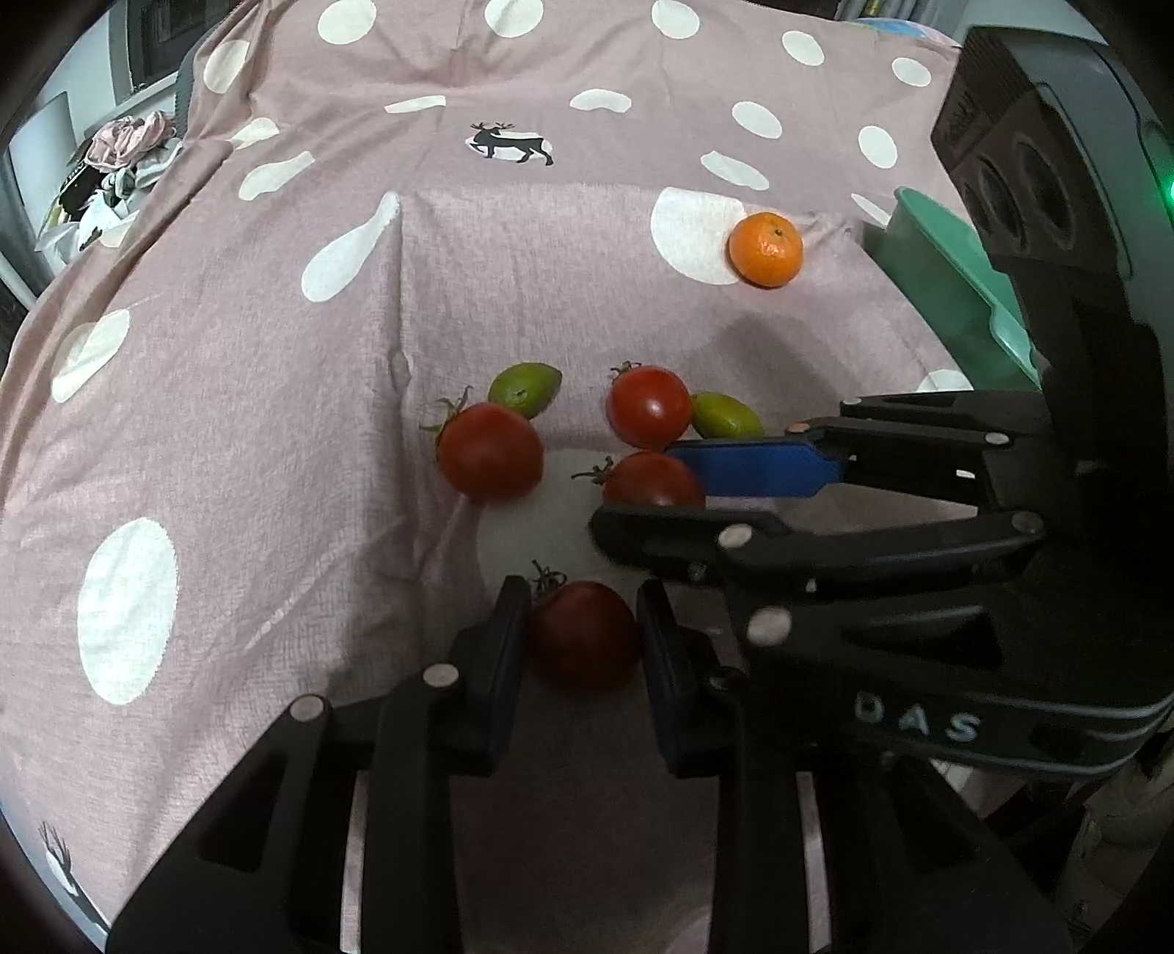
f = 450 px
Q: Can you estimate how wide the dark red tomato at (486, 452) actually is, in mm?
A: ~30 mm
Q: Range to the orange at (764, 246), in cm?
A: ~20.6 cm
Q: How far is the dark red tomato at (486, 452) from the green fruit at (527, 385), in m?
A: ~0.035 m
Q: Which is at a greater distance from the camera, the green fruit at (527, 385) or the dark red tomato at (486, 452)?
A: The green fruit
